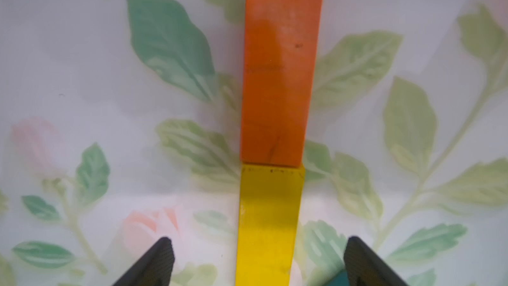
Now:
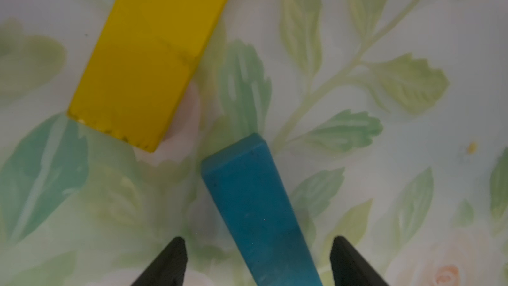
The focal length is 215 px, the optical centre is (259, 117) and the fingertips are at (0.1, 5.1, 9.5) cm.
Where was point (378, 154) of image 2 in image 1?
[470, 248]
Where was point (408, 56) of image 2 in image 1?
[478, 165]
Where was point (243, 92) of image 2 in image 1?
[325, 248]
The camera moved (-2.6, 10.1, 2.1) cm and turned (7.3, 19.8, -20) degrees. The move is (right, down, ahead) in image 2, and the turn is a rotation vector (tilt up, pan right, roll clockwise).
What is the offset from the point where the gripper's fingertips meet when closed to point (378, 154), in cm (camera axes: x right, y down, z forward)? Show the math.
Same point in image 1: (470, 248)
Lens distortion: small
Without the rotation = (470, 248) rotated by (-7.3, -19.8, 20) degrees = (320, 304)
Shift in y = 304 − 154 = 150 px
Pixels from centre = 304 − 117 = 187 px
Depth = (focal length × move down − pixels from centre × move ahead) ÷ shift = (215 × 10.1 − 187 × 2.1) ÷ 150 = (2171.5 − 392.7) ÷ 150 = 1778.8 ÷ 150 = 11.9 cm
Right of the camera = (x − centre x) × depth ÷ focal length = (378 − 259) × 11.9 ÷ 215 = 6.6 cm
Down from the camera = (y − centre y) × depth ÷ focal length = (154 − 117) × 11.9 ÷ 215 = 2.0 cm
Offset = (right, down, depth) − fingertips = (6.6, 2.0, 11.9) − (0.1, 5.1, 9.5) = (6.5, -3.1, 2.4) cm
Is that point where the fingertips would close? no
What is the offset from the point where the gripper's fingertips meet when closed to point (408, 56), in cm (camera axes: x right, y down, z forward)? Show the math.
Same point in image 1: (478, 165)
Lens distortion: small
Without the rotation = (478, 165) rotated by (-7.3, -19.8, 20) degrees = (344, 230)
Shift in y = 230 − 56 = 174 px
Pixels from centre = 230 − 117 = 113 px
Depth = (focal length × move down − pixels from centre × move ahead) ÷ shift = (215 × 10.1 − 113 × 2.1) ÷ 174 = (2171.5 − 237.3) ÷ 174 = 1934.2 ÷ 174 = 11.1 cm
Right of the camera ≈ 7.7 cm
Down from the camera ≈ -2.9 cm
Offset = (right, down, depth) − fingertips = (7.7, -2.9, 11.1) − (0.1, 5.1, 9.5) = (7.6, -8.0, 1.6) cm
Is that point where the fingertips would close? no
